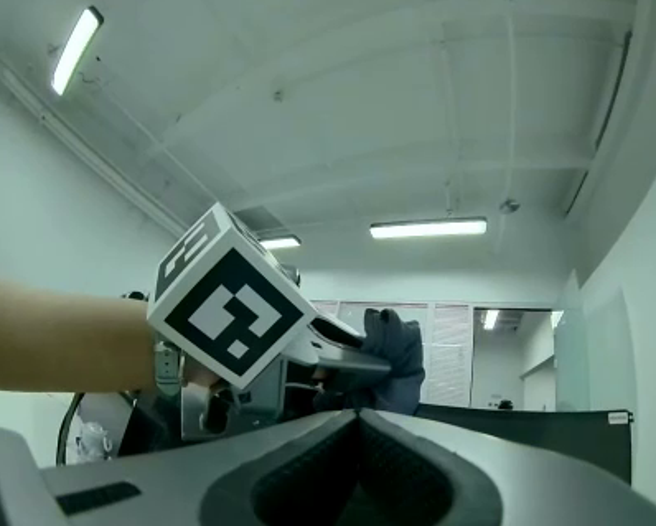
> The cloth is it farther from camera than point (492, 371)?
No.
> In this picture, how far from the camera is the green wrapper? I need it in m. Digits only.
Not found.
